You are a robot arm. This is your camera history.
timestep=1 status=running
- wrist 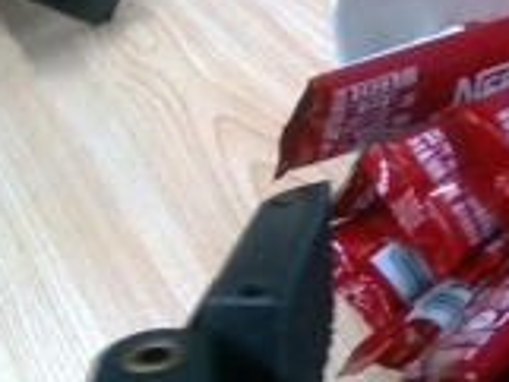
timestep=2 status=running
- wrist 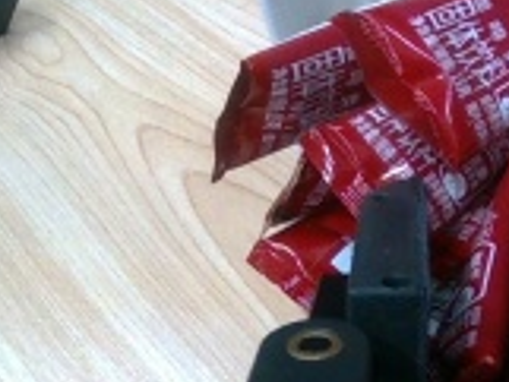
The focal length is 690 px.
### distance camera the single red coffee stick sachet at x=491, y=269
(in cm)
8.7 centimetres

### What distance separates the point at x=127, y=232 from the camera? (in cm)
22.8 centimetres

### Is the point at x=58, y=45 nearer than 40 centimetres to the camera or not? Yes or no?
yes

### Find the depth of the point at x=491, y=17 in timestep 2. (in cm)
9.8 centimetres

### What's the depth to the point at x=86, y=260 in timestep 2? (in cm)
22.6 centimetres

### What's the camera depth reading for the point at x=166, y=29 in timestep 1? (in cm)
30.7 centimetres

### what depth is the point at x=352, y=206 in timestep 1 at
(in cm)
14.0 centimetres

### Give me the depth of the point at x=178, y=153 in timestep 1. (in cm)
26.4 centimetres

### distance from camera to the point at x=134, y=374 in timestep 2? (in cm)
20.0 centimetres

